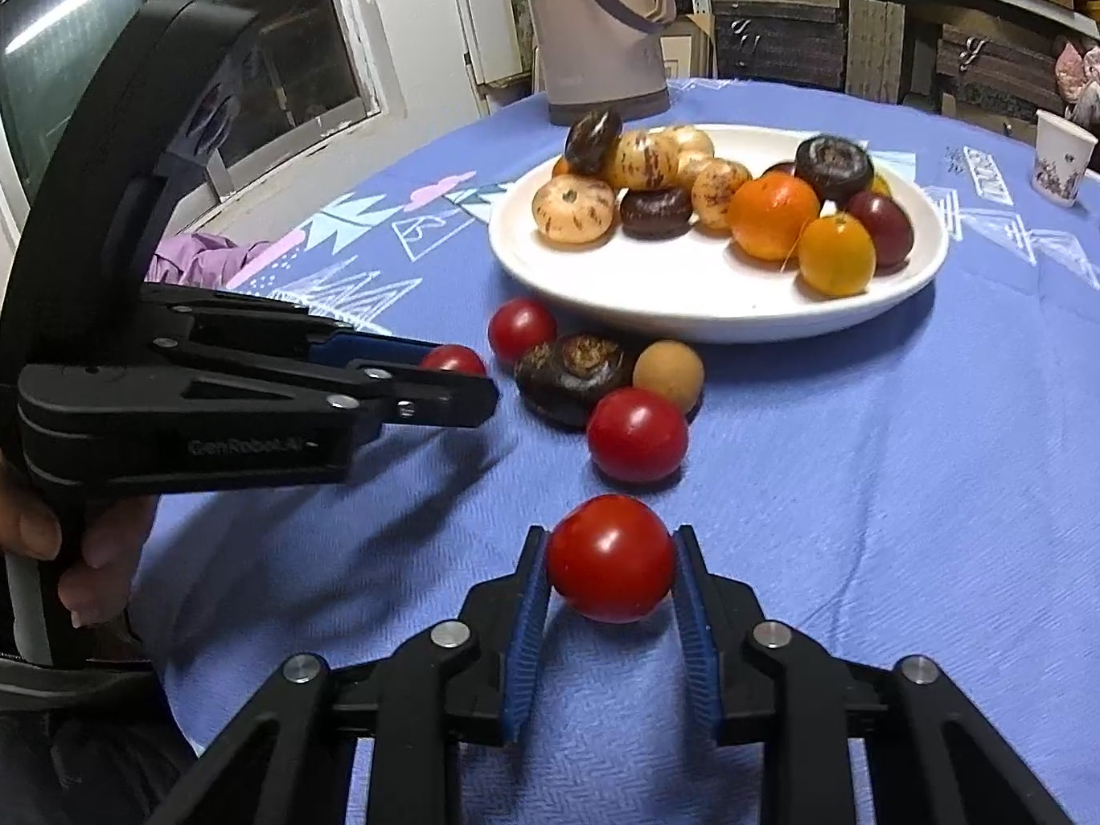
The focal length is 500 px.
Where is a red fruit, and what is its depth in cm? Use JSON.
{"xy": [609, 556], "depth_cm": 10.4}
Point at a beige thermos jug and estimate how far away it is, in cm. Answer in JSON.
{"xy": [600, 15], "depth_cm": 40.7}
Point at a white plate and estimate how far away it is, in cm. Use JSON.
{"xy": [685, 288], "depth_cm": 23.1}
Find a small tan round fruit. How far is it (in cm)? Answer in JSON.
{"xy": [573, 211], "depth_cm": 25.1}
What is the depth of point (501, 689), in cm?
6.9
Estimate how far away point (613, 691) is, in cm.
12.1
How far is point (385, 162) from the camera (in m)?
1.232
